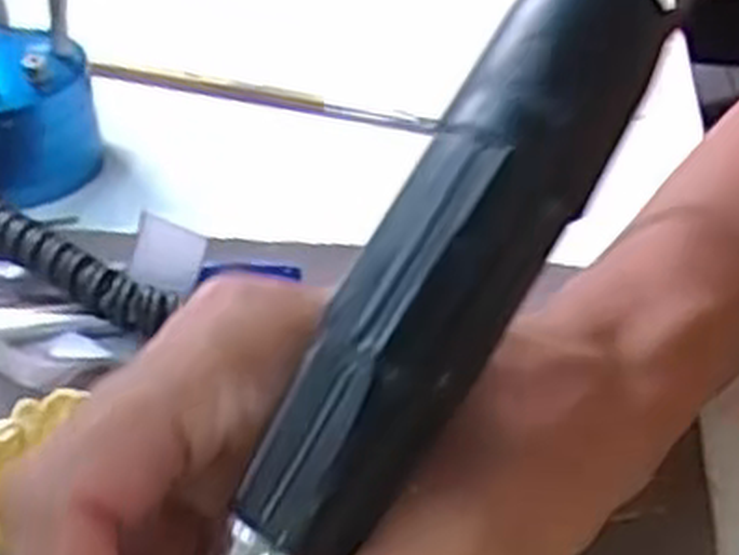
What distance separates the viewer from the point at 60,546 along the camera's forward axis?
0.179 m

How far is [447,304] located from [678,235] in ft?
0.328

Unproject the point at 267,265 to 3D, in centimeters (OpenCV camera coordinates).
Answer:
(-3.0, -0.3, 35.8)

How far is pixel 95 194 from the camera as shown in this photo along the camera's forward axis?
0.406 m

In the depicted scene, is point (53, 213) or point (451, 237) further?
point (53, 213)

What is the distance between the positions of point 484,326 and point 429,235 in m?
0.017

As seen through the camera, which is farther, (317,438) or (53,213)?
(53,213)

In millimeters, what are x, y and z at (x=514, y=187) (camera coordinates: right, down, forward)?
(22, -14, 185)

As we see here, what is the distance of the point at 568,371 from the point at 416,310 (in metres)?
0.049

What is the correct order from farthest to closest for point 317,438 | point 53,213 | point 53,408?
point 53,213 → point 53,408 → point 317,438

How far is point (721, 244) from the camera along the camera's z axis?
0.265 metres

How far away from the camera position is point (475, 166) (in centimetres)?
18.6

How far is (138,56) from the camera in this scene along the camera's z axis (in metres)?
0.632

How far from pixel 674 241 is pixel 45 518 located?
0.149 m

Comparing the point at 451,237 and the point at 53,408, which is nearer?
the point at 451,237

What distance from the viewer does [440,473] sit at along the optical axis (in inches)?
7.62

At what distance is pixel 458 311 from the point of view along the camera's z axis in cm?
18.4

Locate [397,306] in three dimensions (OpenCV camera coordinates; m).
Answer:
(0.004, 0.004, 0.183)

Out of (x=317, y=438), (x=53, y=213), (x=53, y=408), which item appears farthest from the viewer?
(x=53, y=213)

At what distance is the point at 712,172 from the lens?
296 millimetres

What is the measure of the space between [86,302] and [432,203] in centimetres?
17.3

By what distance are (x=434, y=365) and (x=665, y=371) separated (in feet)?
0.255

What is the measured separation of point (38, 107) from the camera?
0.386m
